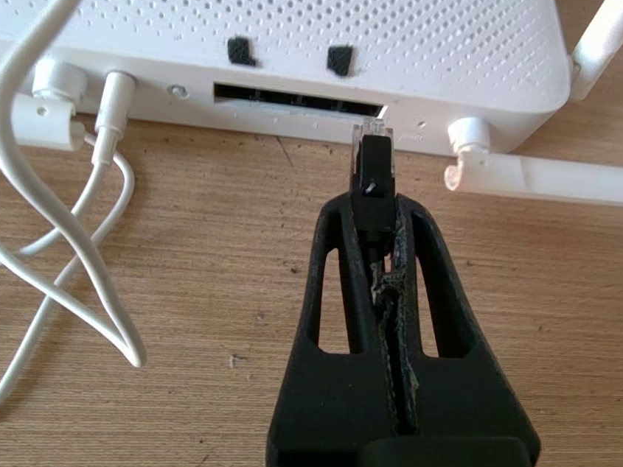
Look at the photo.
- How much distance separates the camera from the router @ (x=242, y=25)? (Unit: cm) A rough figure will do. Leave out the unit.
= 16
- How far apart, point to point, are the point at (x=119, y=40) and the router @ (x=242, y=25)? (Unit: cm) A rough figure will do. Leave out the unit.
= 4
- What's the distance from my viewpoint to the point at (x=463, y=43)? (Unit: cm) A rough figure will do. Leave out the unit.
= 17
